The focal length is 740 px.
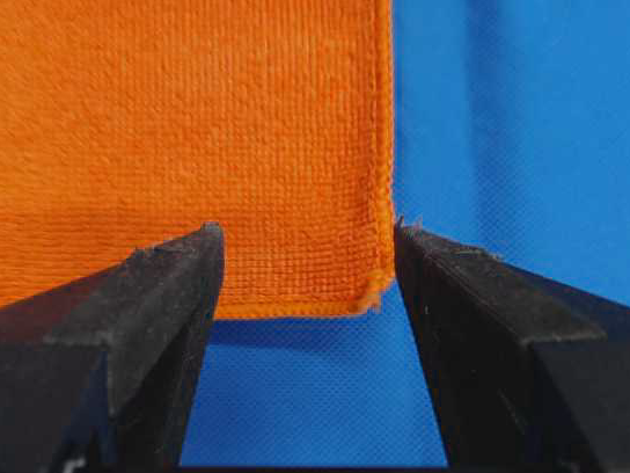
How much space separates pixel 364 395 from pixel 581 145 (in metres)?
0.094

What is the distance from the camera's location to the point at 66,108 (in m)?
0.195

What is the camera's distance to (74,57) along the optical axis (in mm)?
196

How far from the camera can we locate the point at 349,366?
0.651 ft

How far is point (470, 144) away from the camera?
208mm

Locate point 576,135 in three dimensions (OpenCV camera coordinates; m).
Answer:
(0.074, -0.029, 0.212)

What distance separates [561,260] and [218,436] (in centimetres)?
10.6

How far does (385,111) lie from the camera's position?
198mm

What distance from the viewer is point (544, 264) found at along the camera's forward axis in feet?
0.683

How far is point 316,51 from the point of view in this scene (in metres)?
0.203

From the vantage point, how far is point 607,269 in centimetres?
21.1

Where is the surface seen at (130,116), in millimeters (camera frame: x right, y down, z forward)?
(-50, -32, 196)

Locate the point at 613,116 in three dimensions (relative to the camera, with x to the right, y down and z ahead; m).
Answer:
(0.085, -0.034, 0.213)

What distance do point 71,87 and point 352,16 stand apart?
0.080 metres

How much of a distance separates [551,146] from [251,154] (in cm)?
8.5

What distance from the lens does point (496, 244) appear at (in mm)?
207

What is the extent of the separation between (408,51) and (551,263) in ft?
0.235
